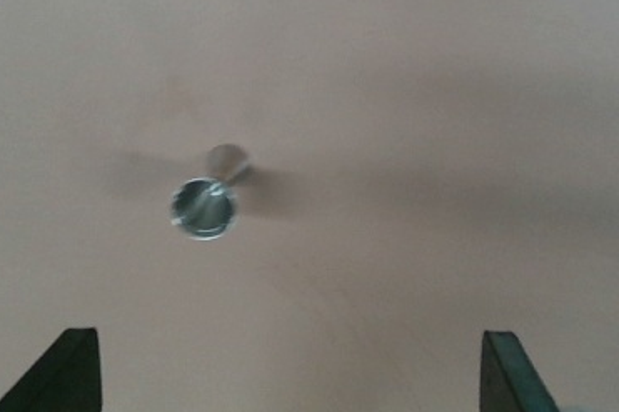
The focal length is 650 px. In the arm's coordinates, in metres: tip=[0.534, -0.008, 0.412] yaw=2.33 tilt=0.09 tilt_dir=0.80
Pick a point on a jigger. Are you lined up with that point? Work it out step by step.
Jigger: pixel (206, 199)
Going straight down, the gripper lands at: (317, 114)
Error right in the picture ≈ -0.083 m
Error up in the picture ≈ -0.048 m
Picture right, in the arm's axes = (cos(yaw), sin(yaw)) = (cos(2.33), sin(2.33)) = (-0.688, 0.725)
Picture up, in the arm's axes = (-sin(yaw), cos(yaw)) = (-0.725, -0.688)
Move = error right · picture right + error up · picture up = -0.083 · (-0.688, 0.725) + (-0.048) · (-0.725, -0.688) = (0.092, -0.027) m
Target = tip + move = (0.534, -0.008) + (0.092, -0.027) = (0.626, -0.035) m
Distance to move = √(0.092² + (-0.027)²) = 0.096 m
Lined up (within 0.02 m)? 0.096 ≥ 0.02, so no
